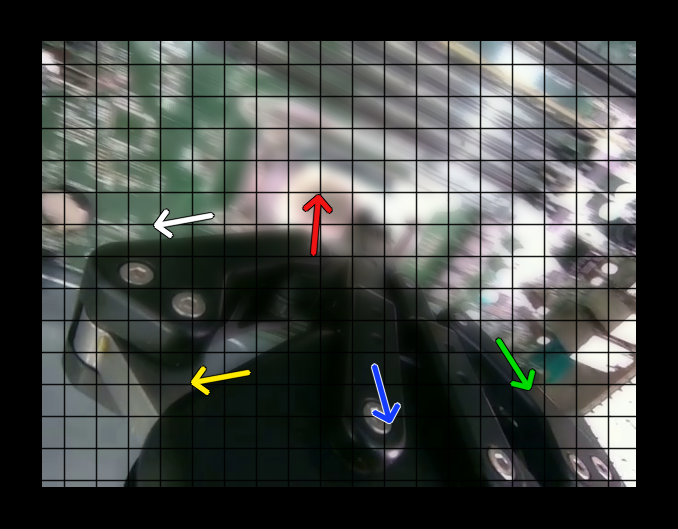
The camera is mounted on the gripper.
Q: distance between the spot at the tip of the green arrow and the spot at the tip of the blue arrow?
0.055m

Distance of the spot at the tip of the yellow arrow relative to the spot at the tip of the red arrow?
0.107m

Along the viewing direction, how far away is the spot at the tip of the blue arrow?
0.063m

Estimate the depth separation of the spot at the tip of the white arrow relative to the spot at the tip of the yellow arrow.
0.109m

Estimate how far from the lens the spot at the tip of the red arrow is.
0.161m

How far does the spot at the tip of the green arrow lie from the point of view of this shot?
0.098m

